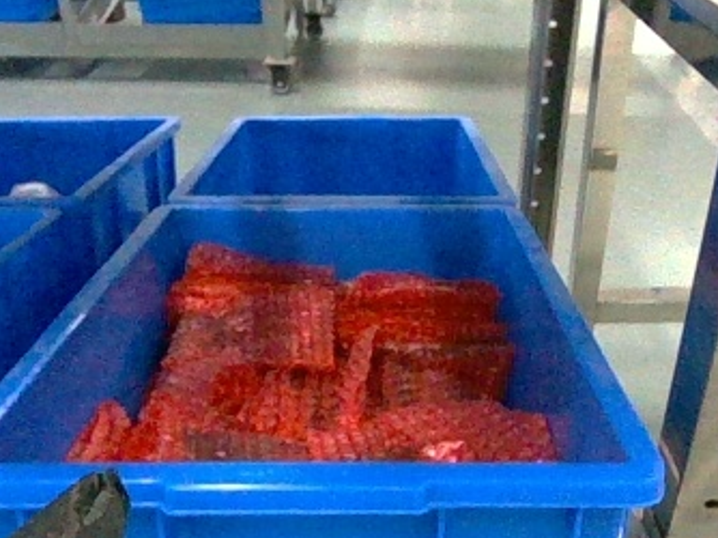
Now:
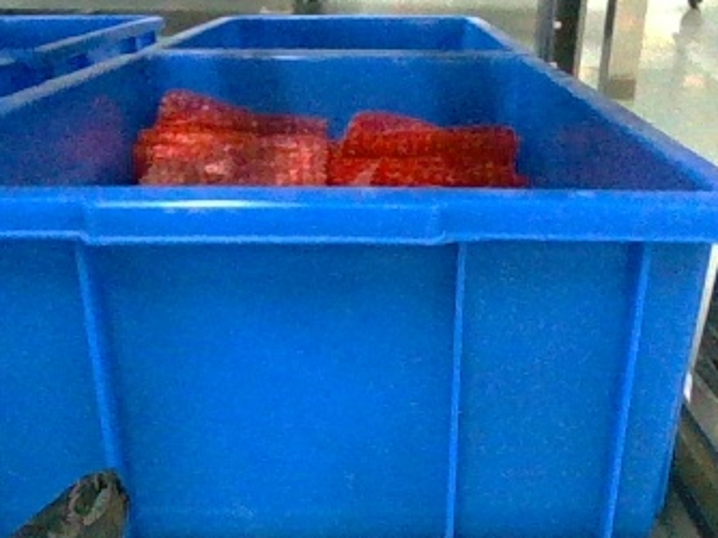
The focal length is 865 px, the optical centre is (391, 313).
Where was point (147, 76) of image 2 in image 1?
[177, 230]
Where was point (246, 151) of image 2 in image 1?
[264, 307]
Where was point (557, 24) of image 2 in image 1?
[540, 142]
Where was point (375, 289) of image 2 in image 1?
[377, 534]
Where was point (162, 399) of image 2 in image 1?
out of view
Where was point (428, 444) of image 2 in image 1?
out of view
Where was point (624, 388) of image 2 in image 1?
out of view
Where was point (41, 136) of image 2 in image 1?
[99, 330]
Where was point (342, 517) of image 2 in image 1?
out of view
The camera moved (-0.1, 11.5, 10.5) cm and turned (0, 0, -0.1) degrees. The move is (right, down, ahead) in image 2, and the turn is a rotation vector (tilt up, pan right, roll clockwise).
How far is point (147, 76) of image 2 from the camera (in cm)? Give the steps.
Match in image 1: (177, 230)
Lens distortion: small
Corrected for the turn = (177, 230) rotated by (0, 0, 0.1) degrees = (177, 230)
Parallax in y = 230 − 76 = 154 px
Pixels from centre = 230 − 313 = -83 px
Depth = (focal length × move down − pixels from centre × move ahead) ÷ parallax = (865 × 11.5 − (-83) × 10.5) ÷ 154 = (9947.5 − (-871.5)) ÷ 154 = 10819 ÷ 154 = 70.3 cm
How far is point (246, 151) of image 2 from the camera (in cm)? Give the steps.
Match in image 1: (264, 307)
Lens distortion: small
Corrected for the turn = (264, 307) rotated by (0, 0, 0.1) degrees = (264, 307)
Parallax in y = 307 − 151 = 156 px
Pixels from centre = 307 − 313 = -6 px
Depth = (focal length × move down − pixels from centre × move ahead) ÷ parallax = (865 × 11.5 − (-6) × 10.5) ÷ 156 = (9947.5 − (-63)) ÷ 156 = 10010.5 ÷ 156 = 64.2 cm
